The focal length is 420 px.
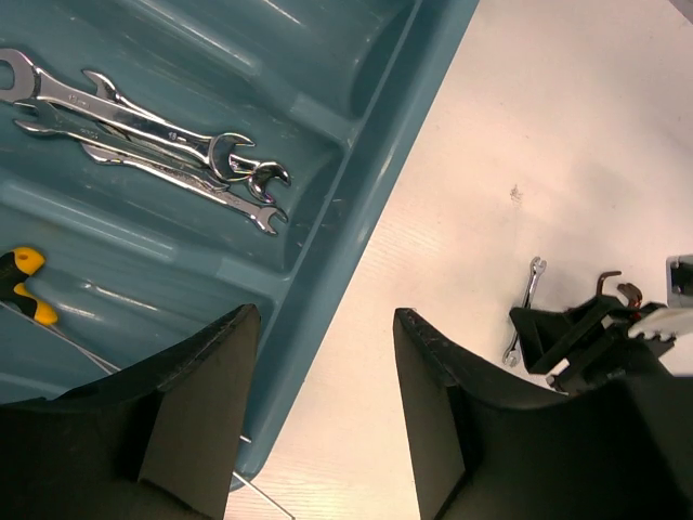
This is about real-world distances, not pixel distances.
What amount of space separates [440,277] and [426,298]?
24 millimetres

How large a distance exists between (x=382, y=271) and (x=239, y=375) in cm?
26.7

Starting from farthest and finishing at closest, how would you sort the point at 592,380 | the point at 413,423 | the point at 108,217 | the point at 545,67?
the point at 545,67
the point at 592,380
the point at 108,217
the point at 413,423

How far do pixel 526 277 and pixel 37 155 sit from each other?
43.7 cm

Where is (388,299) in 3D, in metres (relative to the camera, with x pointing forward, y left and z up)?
(0.392, -0.042, -0.030)

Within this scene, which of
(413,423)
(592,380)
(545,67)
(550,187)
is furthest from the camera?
(550,187)

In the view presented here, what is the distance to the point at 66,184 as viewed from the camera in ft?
0.92

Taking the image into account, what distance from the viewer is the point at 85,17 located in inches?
9.85

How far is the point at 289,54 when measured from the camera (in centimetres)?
31.4

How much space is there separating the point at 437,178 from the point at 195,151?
8.28 inches

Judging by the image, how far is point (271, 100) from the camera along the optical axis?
26.8 centimetres

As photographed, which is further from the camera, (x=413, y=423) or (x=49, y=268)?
(x=49, y=268)

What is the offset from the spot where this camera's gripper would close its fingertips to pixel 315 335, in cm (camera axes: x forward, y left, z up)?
(12.4, 1.2, -2.7)

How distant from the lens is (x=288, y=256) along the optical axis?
316mm

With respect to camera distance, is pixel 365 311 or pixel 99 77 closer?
pixel 99 77

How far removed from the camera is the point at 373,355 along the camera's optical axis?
39.7 cm

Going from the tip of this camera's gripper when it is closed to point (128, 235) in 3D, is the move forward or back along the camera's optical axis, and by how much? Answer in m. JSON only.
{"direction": "forward", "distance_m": 0.090}

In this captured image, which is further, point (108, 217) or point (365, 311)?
point (365, 311)

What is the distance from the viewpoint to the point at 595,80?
428 mm

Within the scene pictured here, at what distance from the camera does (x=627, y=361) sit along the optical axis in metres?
0.33

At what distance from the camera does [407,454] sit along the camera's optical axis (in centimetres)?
43.3

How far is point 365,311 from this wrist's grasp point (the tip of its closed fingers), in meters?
0.24

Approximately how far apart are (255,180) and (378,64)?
12.5 cm

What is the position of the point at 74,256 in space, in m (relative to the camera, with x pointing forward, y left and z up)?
(0.291, 0.186, 0.007)

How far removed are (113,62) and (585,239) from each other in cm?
47.0

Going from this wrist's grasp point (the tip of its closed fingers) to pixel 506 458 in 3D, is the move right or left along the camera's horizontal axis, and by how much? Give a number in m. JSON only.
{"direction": "right", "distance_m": 0.027}

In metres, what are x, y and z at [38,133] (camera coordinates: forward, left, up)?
(0.269, 0.196, 0.086)
